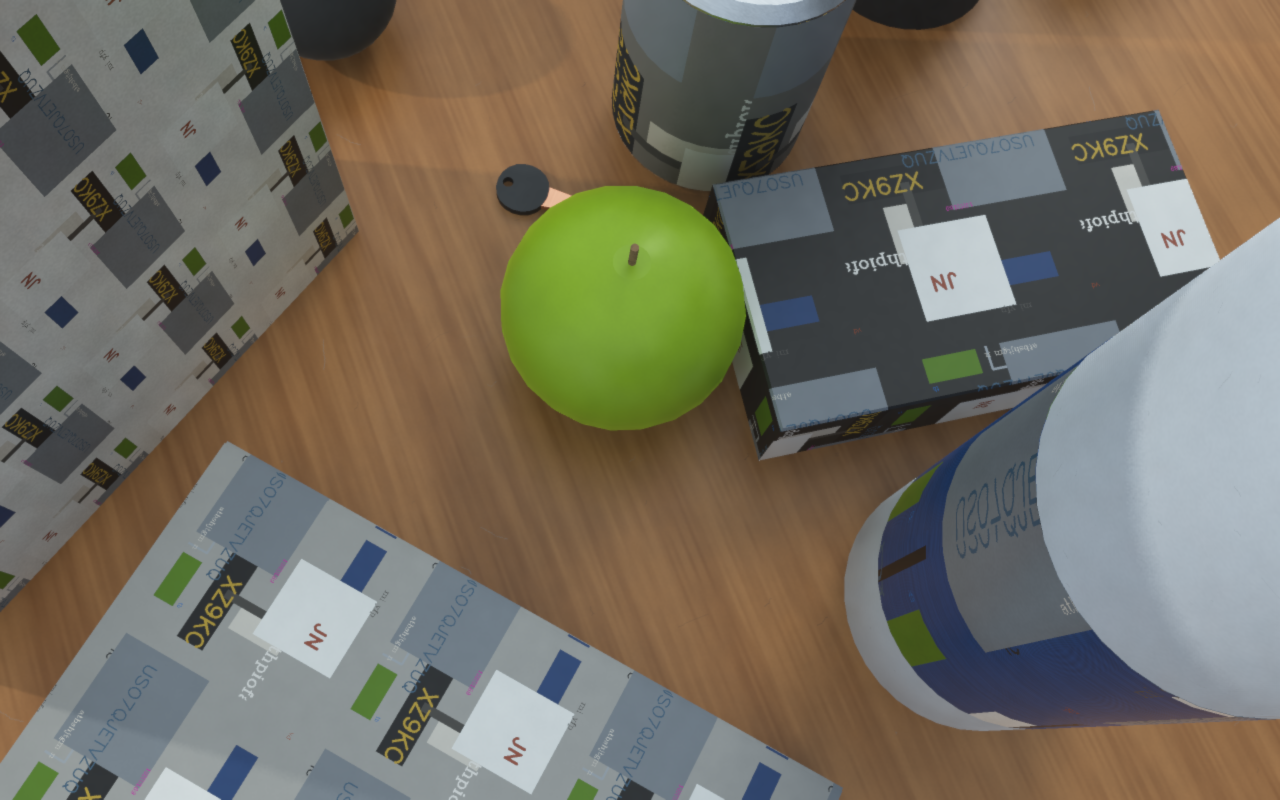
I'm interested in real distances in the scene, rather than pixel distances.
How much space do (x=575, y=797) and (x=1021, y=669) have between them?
13.7cm

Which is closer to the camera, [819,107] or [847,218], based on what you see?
[847,218]

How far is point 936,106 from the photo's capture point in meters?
0.445

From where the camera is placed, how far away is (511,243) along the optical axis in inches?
16.19

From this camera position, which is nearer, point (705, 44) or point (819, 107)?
point (705, 44)

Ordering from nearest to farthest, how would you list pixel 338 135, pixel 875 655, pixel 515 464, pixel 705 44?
pixel 705 44 < pixel 875 655 < pixel 515 464 < pixel 338 135

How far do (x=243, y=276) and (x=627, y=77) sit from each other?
0.478ft

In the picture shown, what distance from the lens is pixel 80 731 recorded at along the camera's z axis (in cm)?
32.3

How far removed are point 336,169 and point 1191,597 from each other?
0.280 metres

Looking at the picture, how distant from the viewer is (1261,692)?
0.201 metres

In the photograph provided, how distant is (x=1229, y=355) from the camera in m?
0.171

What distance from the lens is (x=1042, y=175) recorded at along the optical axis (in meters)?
0.394

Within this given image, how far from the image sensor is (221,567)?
1.115ft

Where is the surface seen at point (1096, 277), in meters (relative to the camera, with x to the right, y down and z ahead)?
(0.158, -0.042, 0.384)

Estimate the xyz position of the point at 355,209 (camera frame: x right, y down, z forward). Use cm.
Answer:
(-10.5, -7.0, 41.0)

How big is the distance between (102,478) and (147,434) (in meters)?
0.019

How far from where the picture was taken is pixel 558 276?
1.095ft
